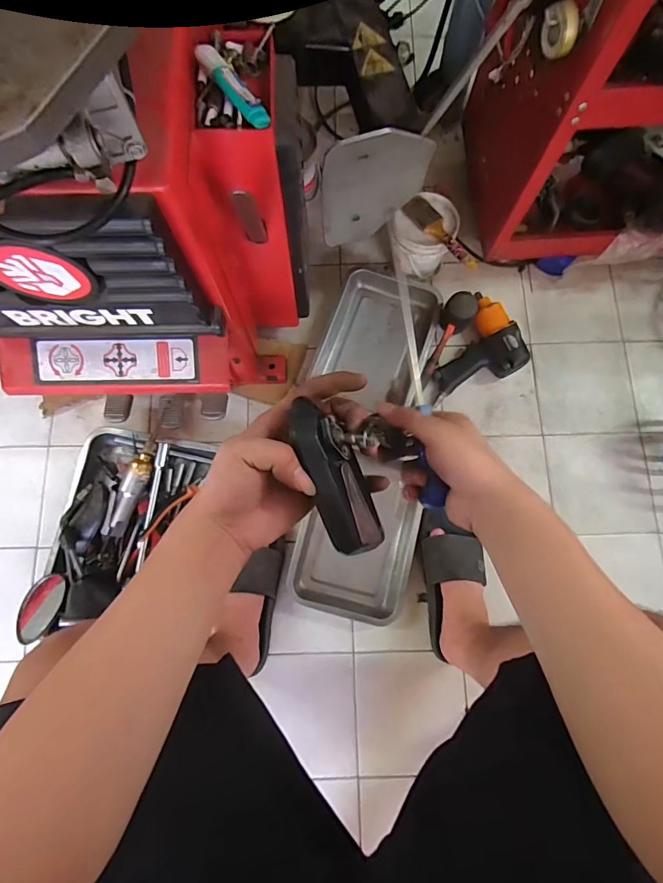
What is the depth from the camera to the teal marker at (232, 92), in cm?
44.8
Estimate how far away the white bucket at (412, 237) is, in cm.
88.0
